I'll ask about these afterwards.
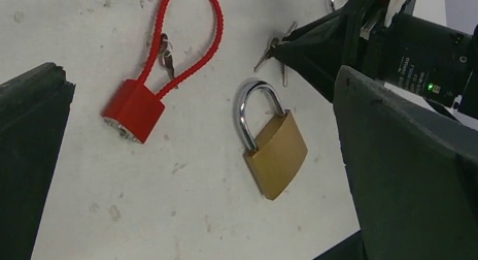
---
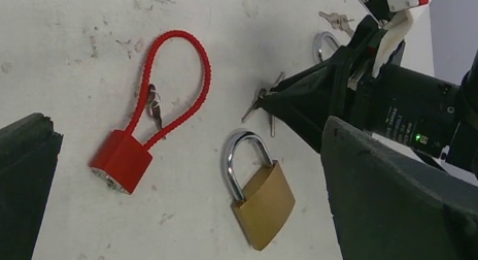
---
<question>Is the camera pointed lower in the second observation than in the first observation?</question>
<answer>no</answer>
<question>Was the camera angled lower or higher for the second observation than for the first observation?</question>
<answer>higher</answer>
